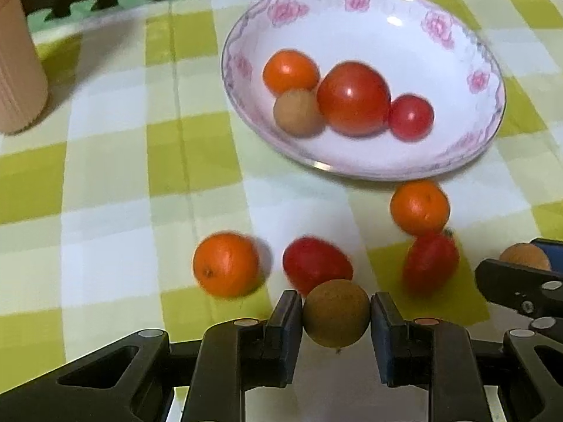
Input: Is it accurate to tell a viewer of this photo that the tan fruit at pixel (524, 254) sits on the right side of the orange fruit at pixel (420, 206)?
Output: yes
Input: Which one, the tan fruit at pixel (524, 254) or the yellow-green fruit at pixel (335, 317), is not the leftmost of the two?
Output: the tan fruit
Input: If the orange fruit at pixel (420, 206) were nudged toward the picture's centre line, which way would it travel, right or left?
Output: left
